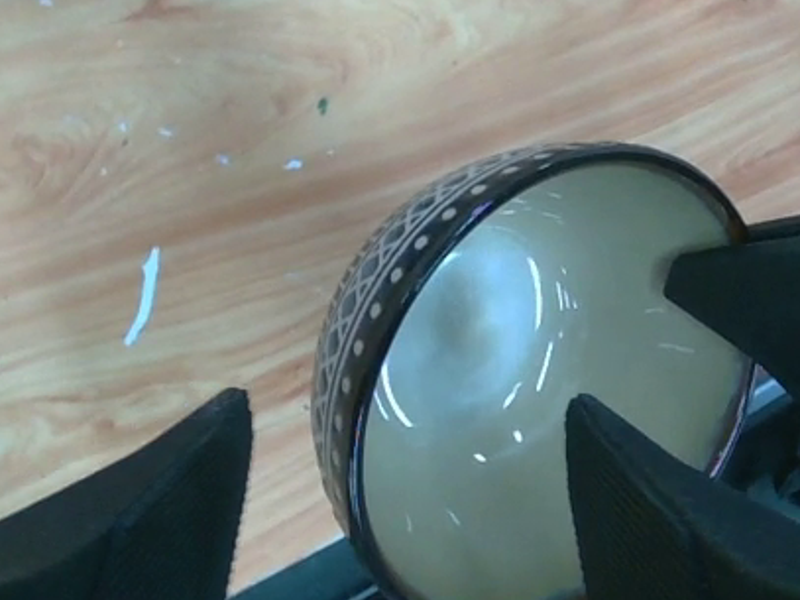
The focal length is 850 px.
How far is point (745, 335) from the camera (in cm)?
19.2
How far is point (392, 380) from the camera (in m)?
0.20
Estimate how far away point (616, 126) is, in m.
0.38
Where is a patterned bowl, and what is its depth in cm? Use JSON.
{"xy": [500, 311], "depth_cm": 21.4}
